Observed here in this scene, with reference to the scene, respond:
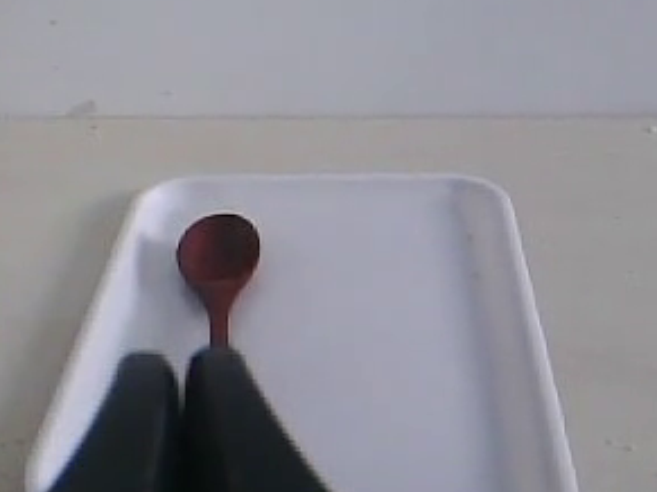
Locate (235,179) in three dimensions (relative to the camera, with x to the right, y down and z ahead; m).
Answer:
(-0.051, -0.036, 0.612)

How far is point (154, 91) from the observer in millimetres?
695

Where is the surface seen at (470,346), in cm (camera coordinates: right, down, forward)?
(6.0, 4.2, 49.6)

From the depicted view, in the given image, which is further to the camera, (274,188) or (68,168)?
(68,168)

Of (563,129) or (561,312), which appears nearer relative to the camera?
(561,312)

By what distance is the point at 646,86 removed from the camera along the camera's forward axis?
67.2 centimetres

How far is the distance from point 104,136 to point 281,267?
0.640 feet

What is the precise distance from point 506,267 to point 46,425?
22.6 cm

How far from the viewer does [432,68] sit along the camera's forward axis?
67.3cm

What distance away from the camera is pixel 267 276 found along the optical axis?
54.3 centimetres

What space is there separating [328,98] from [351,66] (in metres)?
0.026

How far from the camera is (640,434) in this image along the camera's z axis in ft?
1.476

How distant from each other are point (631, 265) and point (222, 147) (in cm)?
24.5

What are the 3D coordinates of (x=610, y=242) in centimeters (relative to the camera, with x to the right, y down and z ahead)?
(13.6, -0.3, 56.9)

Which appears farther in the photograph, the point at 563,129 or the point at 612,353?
the point at 563,129

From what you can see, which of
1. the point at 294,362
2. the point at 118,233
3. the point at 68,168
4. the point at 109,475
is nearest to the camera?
the point at 109,475

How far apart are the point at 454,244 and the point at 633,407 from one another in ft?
0.440

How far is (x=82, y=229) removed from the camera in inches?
23.17

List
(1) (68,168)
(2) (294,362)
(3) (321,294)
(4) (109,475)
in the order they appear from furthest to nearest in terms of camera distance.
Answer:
1. (1) (68,168)
2. (3) (321,294)
3. (2) (294,362)
4. (4) (109,475)

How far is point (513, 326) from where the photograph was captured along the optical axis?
50.2 cm

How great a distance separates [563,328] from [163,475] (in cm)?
43.2

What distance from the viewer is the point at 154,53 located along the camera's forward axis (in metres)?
0.679

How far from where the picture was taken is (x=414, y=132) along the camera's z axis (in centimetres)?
68.1
